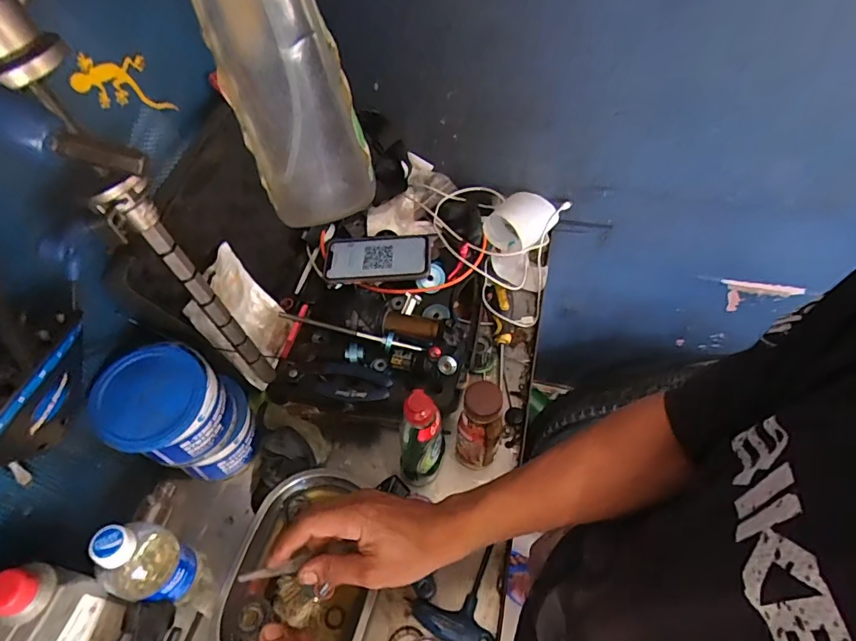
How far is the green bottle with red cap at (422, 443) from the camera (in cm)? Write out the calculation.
Endpoints: (423, 390), (420, 486)
Real size ≈ 10.7 cm
Apparent size = √((423 - 420)² + (486 - 390)²) = 96 px
Focal length ≈ 490 px
Distance from the camera = focal length × real size / apparent size = 490 × 10.7 / 96 = 54.6 cm
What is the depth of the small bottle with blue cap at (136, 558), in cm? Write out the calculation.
Endpoints: (89, 557), (198, 557)
Real size ≈ 10.5 cm
Apparent size = 198 - 89 = 109 px
Distance from the camera = focal length × real size / apparent size = 490 × 10.5 / 109 = 47.2 cm
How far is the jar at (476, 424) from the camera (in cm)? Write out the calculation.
Endpoints: (490, 381), (470, 468)
Real size ≈ 10.0 cm
Apparent size = √((490 - 470)² + (468 - 381)²) = 89 px
Distance from the camera = focal length × real size / apparent size = 490 × 10.0 / 89 = 55.1 cm
